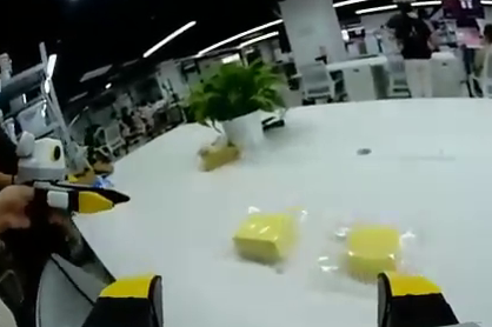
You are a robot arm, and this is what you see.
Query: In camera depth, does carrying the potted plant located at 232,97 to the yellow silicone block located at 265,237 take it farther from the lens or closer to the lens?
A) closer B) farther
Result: A) closer
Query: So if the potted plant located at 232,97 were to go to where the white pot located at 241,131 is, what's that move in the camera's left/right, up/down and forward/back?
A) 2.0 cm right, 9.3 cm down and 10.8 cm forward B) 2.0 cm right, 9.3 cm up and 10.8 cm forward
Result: A) 2.0 cm right, 9.3 cm down and 10.8 cm forward
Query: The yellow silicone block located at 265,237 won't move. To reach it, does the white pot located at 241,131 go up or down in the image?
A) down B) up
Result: A) down
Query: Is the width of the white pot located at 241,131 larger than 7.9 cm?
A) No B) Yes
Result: B) Yes
